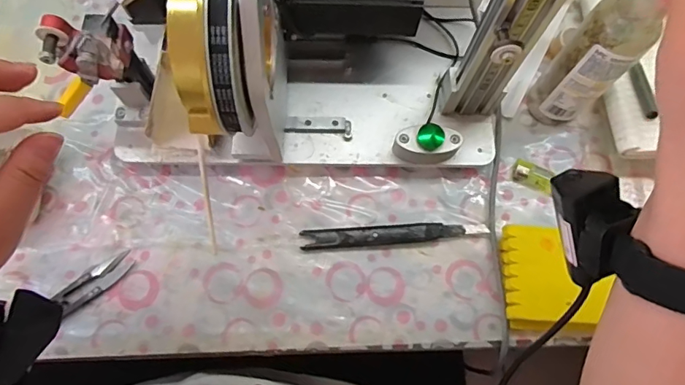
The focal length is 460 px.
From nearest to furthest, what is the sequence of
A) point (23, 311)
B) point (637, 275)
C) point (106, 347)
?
point (637, 275) → point (23, 311) → point (106, 347)

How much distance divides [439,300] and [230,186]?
21.9 centimetres

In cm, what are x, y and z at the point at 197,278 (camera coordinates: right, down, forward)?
(-12.8, 7.6, 40.8)

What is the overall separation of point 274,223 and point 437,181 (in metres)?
0.16

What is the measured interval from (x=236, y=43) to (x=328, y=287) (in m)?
0.23

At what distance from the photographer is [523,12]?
30.5 centimetres

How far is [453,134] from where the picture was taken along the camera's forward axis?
0.41 m

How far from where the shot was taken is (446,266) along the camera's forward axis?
0.42 metres

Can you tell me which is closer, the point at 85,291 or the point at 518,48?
the point at 518,48

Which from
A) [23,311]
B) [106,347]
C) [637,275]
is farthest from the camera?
[106,347]

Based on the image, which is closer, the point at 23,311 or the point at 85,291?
the point at 23,311

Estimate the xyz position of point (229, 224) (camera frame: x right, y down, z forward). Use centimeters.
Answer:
(-10.2, 2.9, 42.1)

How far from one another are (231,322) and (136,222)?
0.13 m

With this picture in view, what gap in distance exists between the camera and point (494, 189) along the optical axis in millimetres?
435

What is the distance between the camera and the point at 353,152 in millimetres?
426

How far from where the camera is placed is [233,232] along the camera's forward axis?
1.374 feet

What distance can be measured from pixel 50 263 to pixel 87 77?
17.5 cm

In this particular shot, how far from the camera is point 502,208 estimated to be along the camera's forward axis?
43.7 cm

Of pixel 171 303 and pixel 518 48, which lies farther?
pixel 171 303

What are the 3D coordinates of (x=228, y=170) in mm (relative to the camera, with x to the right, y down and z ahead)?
(-109, -21, 442)

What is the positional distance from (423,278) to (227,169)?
20.9 cm

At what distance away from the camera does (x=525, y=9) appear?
302 millimetres

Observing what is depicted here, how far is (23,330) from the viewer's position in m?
0.29
